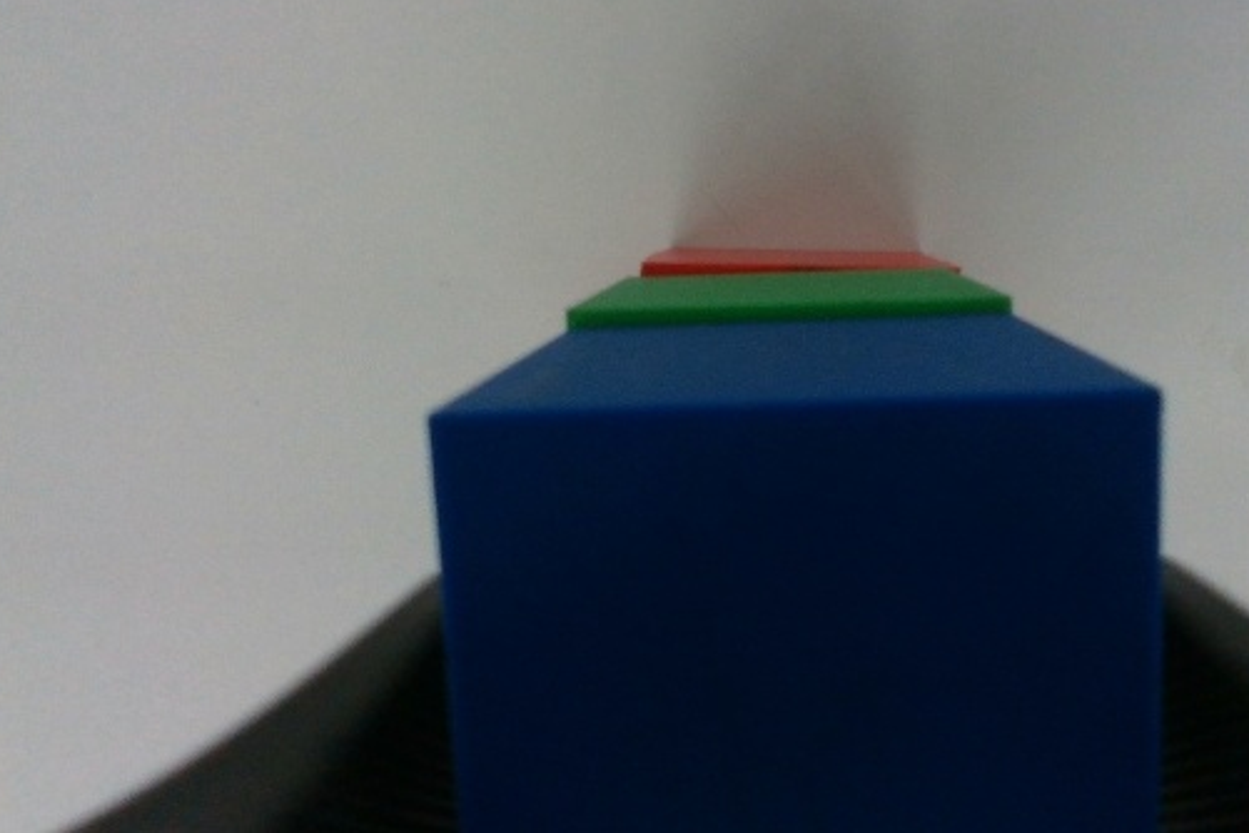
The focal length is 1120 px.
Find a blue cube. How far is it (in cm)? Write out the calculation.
Pixel: (796, 609)
Endpoints: (445, 574), (1158, 574)
Apparent size = 1158 - 445 = 713 px
Actual size ≈ 5.8 cm
Distance from the camera = focal length * actual size / apparent size = 1120 * 5.8 / 713 = 9.1 cm
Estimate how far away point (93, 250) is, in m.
0.207
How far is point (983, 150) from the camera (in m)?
0.211
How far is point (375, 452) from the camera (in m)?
0.213
